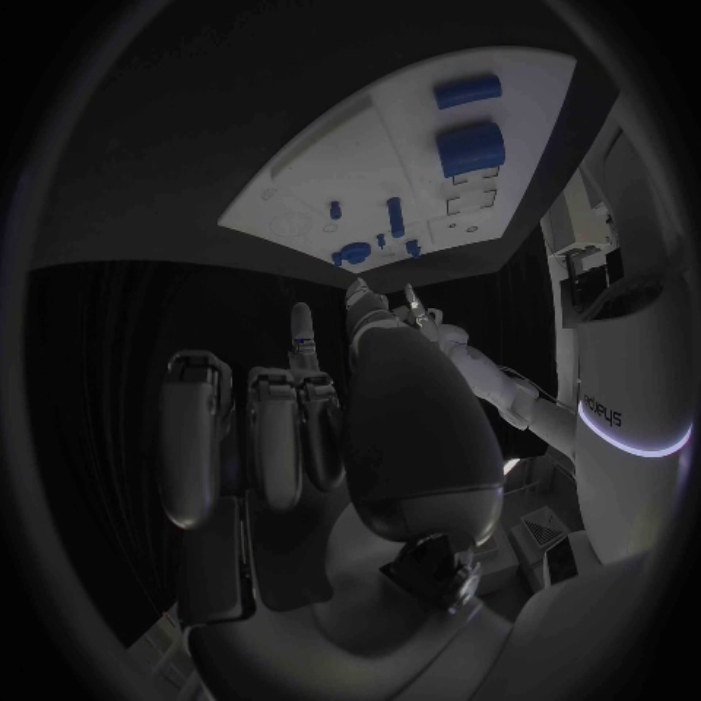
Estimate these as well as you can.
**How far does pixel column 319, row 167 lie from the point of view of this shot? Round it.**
Around 6 inches.

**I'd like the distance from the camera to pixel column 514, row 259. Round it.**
Around 42 inches.

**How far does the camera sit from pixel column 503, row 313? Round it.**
Around 48 inches.

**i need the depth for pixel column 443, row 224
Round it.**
Around 11 inches.

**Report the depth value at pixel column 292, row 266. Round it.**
Around 16 inches.

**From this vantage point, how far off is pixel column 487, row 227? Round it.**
Around 12 inches.

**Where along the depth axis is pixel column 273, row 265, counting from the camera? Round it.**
Around 15 inches.

